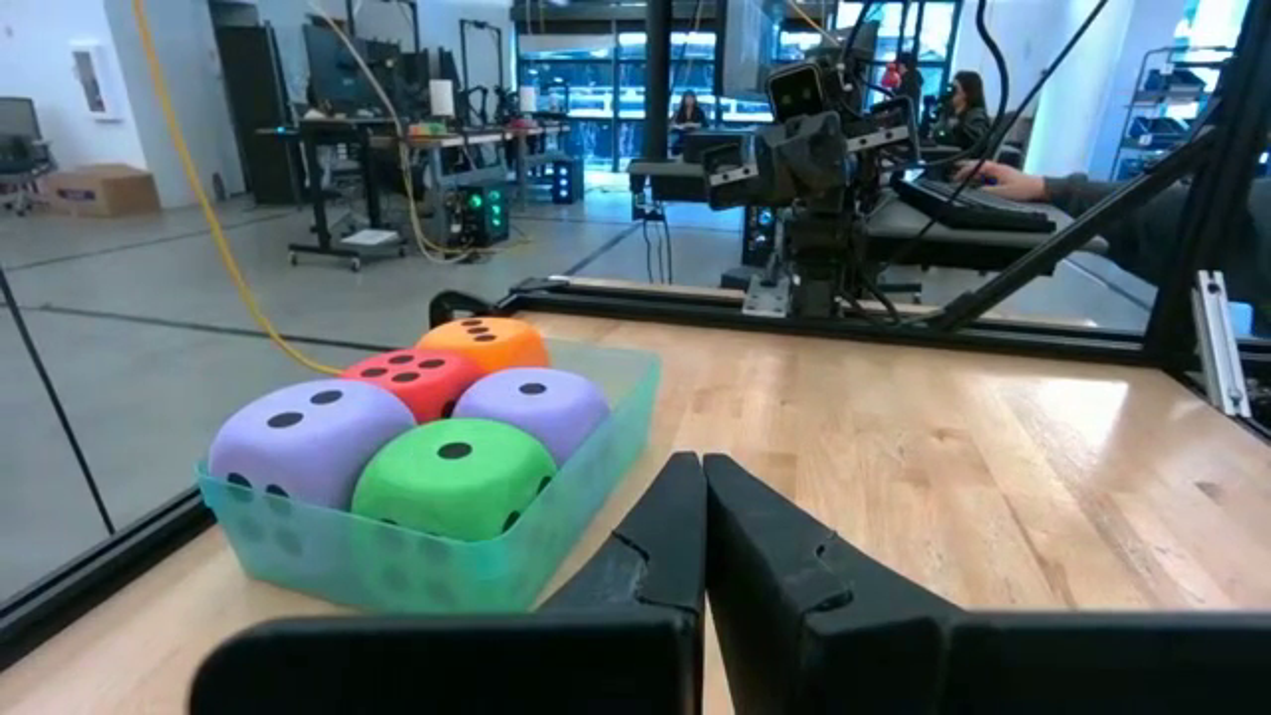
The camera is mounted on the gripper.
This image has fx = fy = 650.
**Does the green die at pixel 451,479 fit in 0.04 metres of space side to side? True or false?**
False.

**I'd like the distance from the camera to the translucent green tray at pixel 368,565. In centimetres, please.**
Around 30.2 centimetres.

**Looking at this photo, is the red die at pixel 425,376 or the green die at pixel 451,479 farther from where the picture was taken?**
I think the red die.

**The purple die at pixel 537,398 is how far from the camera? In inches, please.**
Roughly 14.8 inches.

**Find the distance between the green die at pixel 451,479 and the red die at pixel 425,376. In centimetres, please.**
Roughly 11.7 centimetres.

